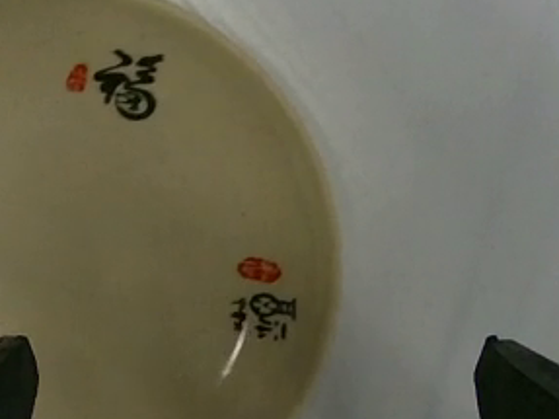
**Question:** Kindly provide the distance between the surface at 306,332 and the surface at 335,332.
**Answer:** 1.6 cm.

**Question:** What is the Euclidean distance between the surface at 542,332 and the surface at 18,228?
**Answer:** 16.1 cm.

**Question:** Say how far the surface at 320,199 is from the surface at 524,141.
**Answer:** 6.8 cm.

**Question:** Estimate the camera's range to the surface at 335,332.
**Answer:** 22.8 cm.

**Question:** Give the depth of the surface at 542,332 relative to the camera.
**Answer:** 24.2 cm.

